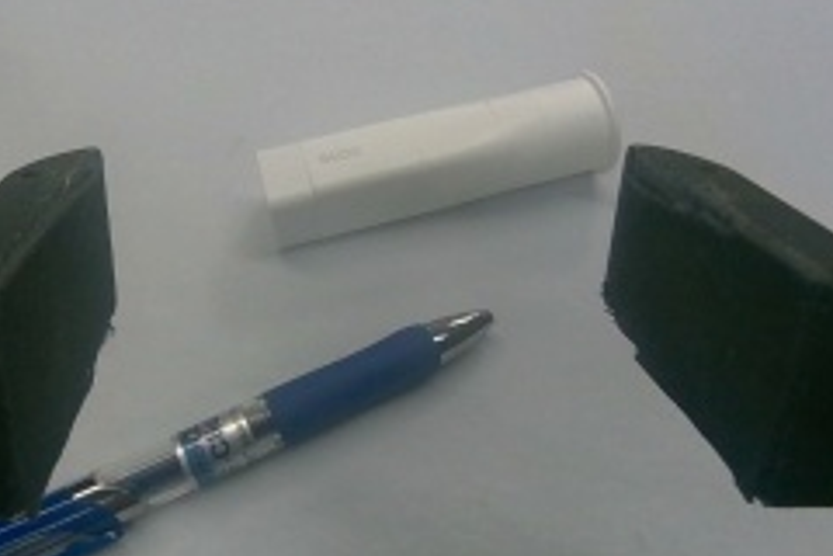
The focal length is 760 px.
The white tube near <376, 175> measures 2.3 cm across.
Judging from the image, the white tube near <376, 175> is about 8.5 cm long.
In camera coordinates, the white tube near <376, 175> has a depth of 18.0 cm.
